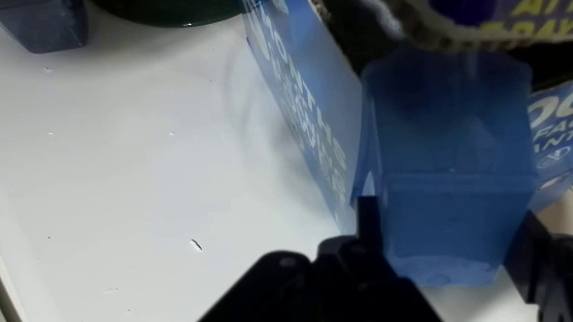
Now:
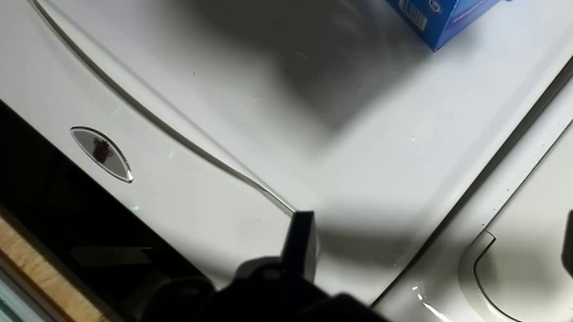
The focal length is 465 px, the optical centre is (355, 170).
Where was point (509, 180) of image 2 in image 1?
out of view
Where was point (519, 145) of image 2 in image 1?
out of view
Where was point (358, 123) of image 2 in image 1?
out of view
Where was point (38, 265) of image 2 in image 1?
out of view
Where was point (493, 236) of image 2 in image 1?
out of view
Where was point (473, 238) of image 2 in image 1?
out of view
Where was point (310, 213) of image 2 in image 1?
moved
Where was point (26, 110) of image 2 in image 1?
out of view
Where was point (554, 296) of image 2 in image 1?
out of view
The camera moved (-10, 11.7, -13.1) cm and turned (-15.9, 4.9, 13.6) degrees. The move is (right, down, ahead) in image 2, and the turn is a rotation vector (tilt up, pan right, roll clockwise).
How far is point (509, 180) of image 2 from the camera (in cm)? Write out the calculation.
Match in image 1: out of view, so can't triangulate
Estimated depth: about 50.3 cm
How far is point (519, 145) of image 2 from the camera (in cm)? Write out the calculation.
Match in image 1: out of view, so can't triangulate
Estimated depth: about 50.7 cm
